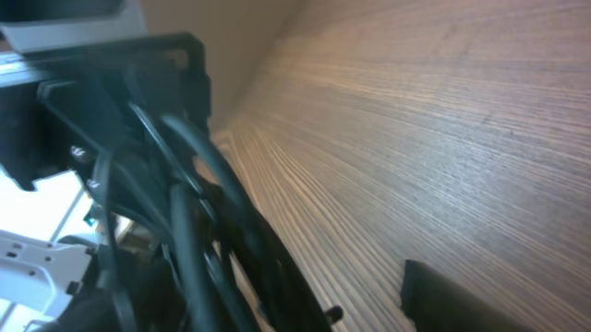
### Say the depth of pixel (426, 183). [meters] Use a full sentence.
In camera coordinates, pixel (426, 183) has a depth of 0.25 meters.

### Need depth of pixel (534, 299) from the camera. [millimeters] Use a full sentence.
The z-distance from the camera to pixel (534, 299) is 160 millimeters.

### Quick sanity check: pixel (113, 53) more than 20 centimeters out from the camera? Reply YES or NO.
NO.

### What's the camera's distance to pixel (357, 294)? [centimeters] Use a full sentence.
Along the camera's viewing axis, pixel (357, 294) is 25 centimeters out.

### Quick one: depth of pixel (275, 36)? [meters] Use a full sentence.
From the lens, pixel (275, 36) is about 0.85 meters away.

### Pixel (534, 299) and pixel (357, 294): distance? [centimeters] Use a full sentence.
The vector from pixel (534, 299) to pixel (357, 294) has a length of 12 centimeters.

